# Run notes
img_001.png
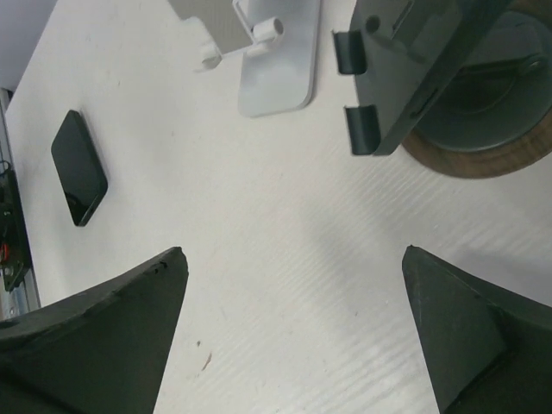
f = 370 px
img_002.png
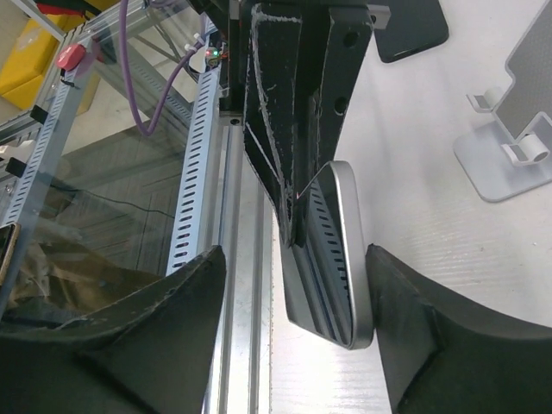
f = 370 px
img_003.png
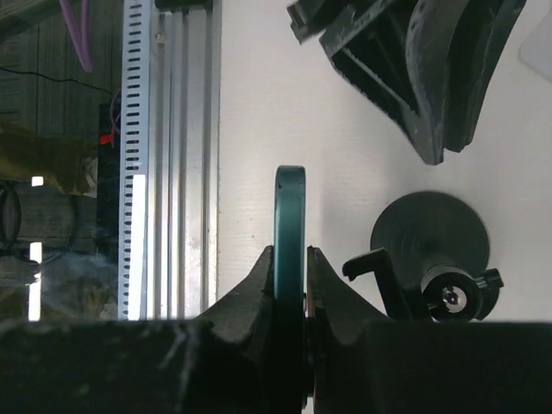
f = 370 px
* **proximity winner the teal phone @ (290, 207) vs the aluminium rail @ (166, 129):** The teal phone.
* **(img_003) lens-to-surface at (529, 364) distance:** 3.0 cm.
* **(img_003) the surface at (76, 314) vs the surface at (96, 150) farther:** The surface at (96, 150).
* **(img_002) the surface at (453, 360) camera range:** 6.2 cm.
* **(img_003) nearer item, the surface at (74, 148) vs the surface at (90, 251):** The surface at (90, 251).
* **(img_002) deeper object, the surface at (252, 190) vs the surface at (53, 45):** The surface at (53, 45).
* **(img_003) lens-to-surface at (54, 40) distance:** 149.8 cm.
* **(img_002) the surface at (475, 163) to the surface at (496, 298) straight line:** 10.9 cm.
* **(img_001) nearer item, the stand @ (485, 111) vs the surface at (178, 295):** The surface at (178, 295).
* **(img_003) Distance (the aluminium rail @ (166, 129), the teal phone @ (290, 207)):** 38.9 cm.
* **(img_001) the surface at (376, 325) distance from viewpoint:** 20.6 cm.
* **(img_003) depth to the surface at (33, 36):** 152.6 cm.
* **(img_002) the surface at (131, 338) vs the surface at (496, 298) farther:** The surface at (496, 298).
